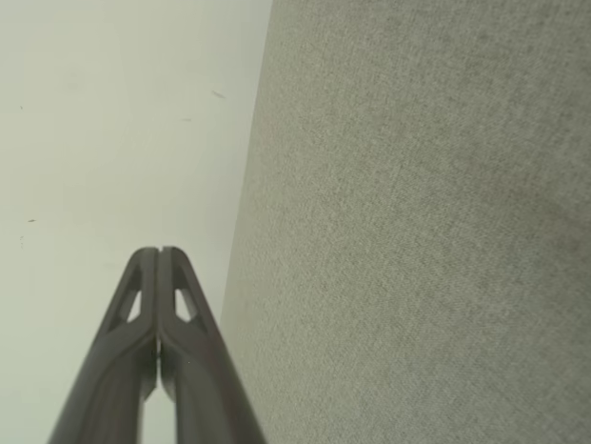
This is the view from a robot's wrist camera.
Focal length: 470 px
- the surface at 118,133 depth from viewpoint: 50.4 cm.
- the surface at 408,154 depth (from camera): 20.5 cm.
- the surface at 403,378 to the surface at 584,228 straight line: 9.7 cm.
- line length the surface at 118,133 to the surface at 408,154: 39.3 cm.
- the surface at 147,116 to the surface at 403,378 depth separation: 30.0 cm.
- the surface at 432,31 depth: 19.3 cm.
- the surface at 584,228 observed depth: 14.3 cm.
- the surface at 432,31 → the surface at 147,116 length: 38.6 cm.
